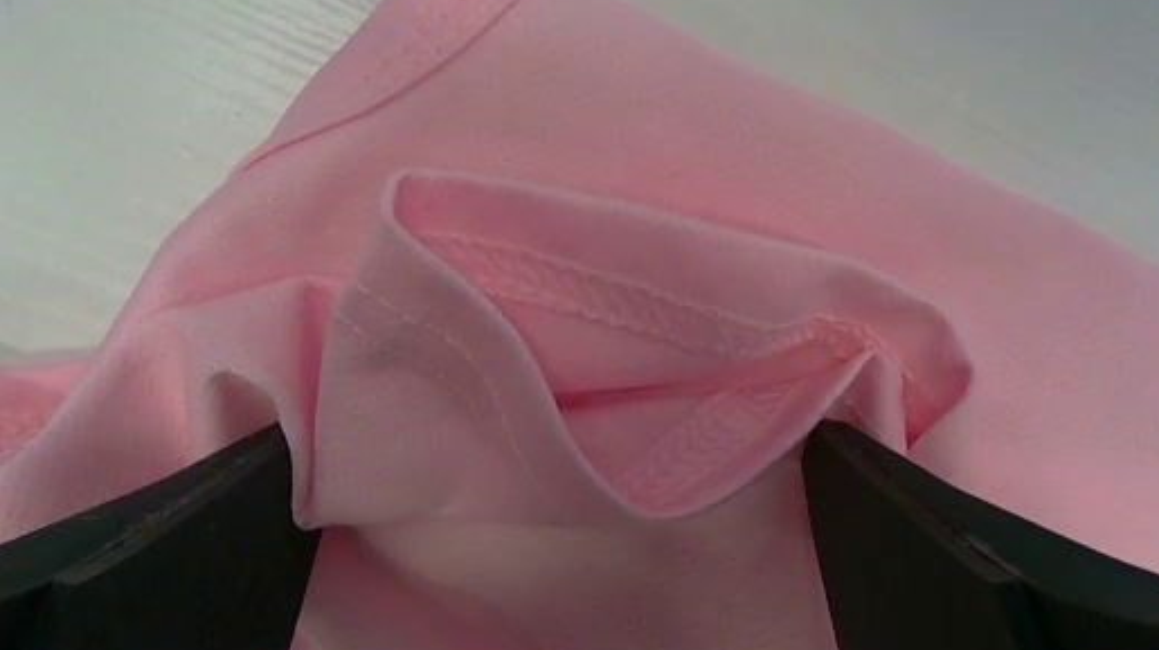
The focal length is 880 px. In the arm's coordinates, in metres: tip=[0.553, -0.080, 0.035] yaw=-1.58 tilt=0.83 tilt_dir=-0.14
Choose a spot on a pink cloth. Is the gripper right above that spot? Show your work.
Pink cloth: at (547, 273)
Going straight down, the gripper lands at: (569, 438)
Offset right in the picture ≈ -0.004 m
Offset up in the picture ≈ 0.027 m
Picture right, in the arm's axes = (cos(yaw), sin(yaw)) = (cos(-1.58), sin(-1.58)) = (-0.009, -1.000)
Picture up, in the arm's axes = (-sin(yaw), cos(yaw)) = (1.000, -0.009)
Move = offset right * picture right + offset up * picture up = -0.004 * (-0.009, -1.000) + 0.027 * (1.000, -0.009) = (0.027, 0.004) m
New position = tip + move = (0.553, -0.080) + (0.027, 0.004) = (0.580, -0.076) m
Distance to move = sqrt(0.027^2 + 0.004^2) = 0.027 m
Lined up (within 0.02 m)? 0.027 >= 0.02, so no
